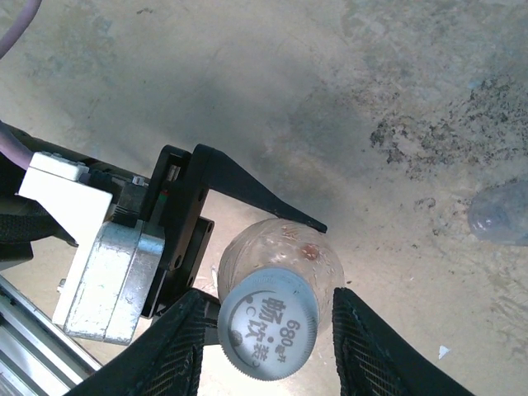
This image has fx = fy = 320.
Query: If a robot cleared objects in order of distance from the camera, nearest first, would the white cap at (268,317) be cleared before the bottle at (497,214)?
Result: yes
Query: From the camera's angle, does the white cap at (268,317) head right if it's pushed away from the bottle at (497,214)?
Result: no
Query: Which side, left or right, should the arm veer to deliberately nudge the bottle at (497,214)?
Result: right
